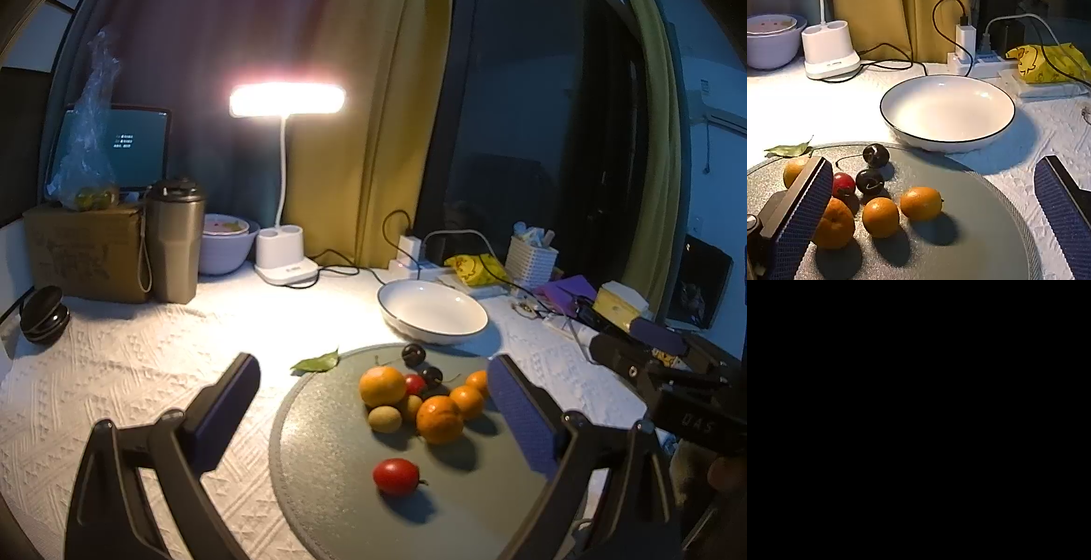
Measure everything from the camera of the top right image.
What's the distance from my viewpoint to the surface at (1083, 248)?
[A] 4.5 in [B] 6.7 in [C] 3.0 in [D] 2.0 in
C
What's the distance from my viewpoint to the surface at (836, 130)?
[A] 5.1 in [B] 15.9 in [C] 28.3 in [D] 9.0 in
B
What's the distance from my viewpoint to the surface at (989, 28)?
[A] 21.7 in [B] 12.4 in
A
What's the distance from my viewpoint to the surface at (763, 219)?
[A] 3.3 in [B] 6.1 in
A
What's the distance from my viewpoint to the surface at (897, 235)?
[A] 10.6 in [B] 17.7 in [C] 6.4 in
A
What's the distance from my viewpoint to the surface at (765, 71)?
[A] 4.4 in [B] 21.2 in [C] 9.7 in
B
